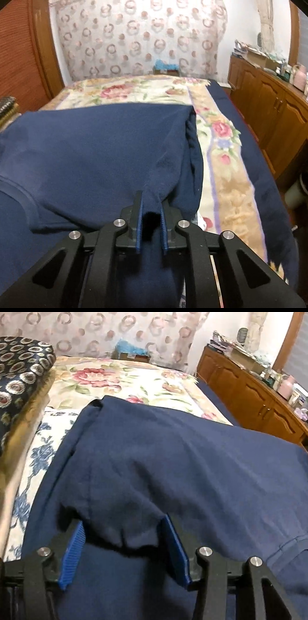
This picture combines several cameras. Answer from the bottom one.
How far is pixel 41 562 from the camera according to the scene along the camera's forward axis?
0.057 m

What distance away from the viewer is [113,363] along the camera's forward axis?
1057mm

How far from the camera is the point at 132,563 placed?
0.350ft

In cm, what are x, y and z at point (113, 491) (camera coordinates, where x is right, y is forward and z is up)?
(-2.7, 11.7, -1.7)

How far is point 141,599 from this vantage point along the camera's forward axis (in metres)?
0.092

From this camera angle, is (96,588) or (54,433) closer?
(96,588)

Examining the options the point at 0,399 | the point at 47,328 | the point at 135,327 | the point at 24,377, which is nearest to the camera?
the point at 0,399

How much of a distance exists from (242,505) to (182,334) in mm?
2051

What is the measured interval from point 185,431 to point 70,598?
18.4 centimetres

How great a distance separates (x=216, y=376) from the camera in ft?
5.657

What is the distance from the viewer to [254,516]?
0.513 feet

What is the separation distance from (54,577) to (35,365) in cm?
16.8

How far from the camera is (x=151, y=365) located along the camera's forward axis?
3.928ft

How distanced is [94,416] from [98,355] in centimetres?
180.9

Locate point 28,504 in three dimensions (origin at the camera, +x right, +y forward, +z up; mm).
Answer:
(-98, 114, -30)

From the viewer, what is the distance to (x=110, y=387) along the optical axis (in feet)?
2.666

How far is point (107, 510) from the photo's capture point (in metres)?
0.111

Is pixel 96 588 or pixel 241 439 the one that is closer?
pixel 96 588

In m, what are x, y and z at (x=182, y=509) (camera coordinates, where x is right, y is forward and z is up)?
(0.023, 0.133, -0.033)

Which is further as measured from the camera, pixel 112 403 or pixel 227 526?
pixel 112 403

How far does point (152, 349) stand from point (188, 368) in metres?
0.544

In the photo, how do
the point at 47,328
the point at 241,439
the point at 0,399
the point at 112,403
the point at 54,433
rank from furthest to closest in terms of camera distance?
the point at 47,328 > the point at 241,439 > the point at 112,403 > the point at 54,433 > the point at 0,399

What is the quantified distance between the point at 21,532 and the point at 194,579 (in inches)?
4.70
